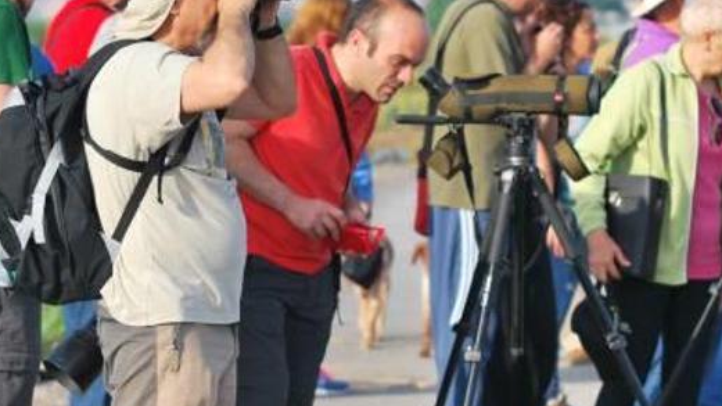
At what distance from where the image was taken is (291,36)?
1886 centimetres

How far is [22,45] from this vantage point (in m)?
11.7

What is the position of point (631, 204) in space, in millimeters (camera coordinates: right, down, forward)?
(824, 4, 14237)

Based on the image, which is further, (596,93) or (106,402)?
(106,402)

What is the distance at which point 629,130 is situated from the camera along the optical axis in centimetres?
1428

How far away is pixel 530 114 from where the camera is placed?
12.9 m

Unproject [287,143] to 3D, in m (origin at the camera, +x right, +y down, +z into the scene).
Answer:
(-0.20, -0.16, 12.93)

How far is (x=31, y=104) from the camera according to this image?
10.4 m

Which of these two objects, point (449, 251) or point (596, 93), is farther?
point (449, 251)

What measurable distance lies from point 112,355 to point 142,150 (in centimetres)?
57

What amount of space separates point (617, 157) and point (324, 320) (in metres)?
1.70

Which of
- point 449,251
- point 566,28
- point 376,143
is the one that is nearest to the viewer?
point 449,251

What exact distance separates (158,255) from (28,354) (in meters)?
1.56

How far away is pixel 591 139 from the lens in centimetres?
1437

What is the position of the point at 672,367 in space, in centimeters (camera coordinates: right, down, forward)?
(100, 53, 1492)

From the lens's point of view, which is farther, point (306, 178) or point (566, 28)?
point (566, 28)

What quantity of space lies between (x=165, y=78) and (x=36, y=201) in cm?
60

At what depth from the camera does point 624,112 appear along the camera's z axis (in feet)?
46.9

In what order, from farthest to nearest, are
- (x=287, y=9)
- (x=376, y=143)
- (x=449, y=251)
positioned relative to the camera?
(x=376, y=143) → (x=449, y=251) → (x=287, y=9)

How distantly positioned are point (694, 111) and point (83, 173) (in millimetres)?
4399

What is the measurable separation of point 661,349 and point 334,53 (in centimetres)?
242

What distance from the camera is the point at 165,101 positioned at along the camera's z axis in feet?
32.4

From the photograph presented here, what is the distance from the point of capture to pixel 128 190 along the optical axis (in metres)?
10.2
